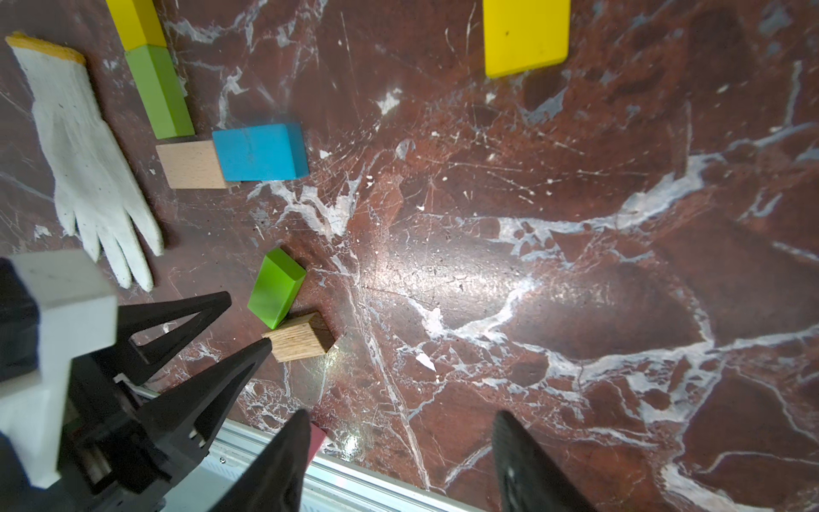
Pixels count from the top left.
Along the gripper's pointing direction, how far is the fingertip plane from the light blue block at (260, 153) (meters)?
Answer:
0.121 m
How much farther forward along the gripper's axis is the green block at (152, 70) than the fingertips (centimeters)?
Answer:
15.0 cm
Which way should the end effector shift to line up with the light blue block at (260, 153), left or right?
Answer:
left
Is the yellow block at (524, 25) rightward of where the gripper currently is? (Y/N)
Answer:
Y
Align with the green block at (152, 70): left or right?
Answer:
left
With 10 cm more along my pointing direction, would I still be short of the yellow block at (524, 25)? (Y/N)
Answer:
N
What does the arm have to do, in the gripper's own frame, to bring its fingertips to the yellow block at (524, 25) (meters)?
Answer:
right: 0.046 m, up: 0.113 m, forward: 0.073 m
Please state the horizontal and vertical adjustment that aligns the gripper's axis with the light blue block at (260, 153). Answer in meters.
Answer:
left: 0.087 m, up: 0.062 m
